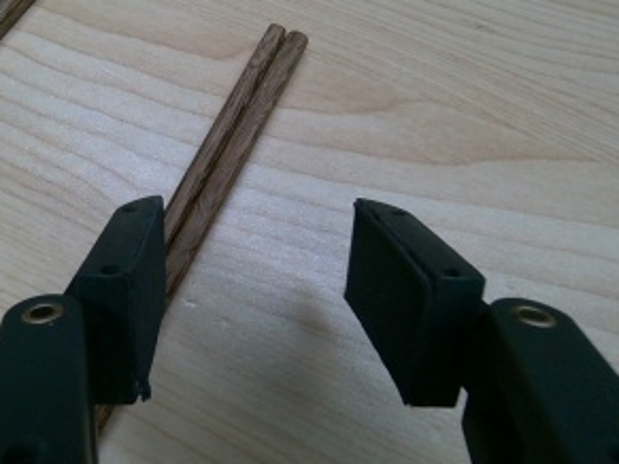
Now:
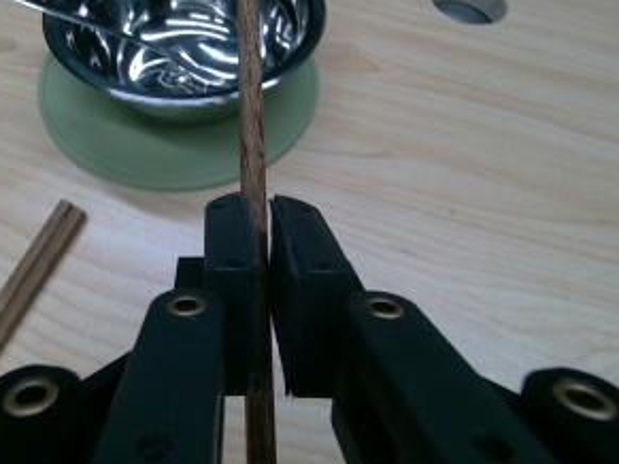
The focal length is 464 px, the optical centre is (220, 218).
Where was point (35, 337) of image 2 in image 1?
out of view
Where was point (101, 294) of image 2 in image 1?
[77, 52]
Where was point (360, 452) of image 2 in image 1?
on the gripper
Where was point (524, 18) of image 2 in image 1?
out of view
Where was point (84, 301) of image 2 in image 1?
[54, 58]
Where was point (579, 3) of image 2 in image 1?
out of view
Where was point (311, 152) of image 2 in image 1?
out of view
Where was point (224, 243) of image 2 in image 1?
on the gripper
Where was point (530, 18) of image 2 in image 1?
out of view
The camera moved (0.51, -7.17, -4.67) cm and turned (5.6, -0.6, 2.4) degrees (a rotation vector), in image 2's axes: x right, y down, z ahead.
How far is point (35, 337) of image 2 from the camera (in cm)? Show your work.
Match in image 1: out of view, so can't triangulate
Depth by eye ≈ 19.5 cm
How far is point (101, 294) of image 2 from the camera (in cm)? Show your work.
Match in image 1: (77, 52)
Lens distortion: small
With the camera's turn undone = (77, 52) rotated by (-5.6, 0.6, -2.4) degrees = (81, 108)
Parallax in y = 108 - 294 = -186 px
Pixels from centre = 108 - 218 = -110 px
Depth = (focal length * move down - pixels from centre * move ahead) / parallax = (464 * (-7.17) - (-110) * (-4.67)) / (-186) = (-3326.88 - 513.7) / (-186) = -3840.58 / (-186) = 20.6 cm
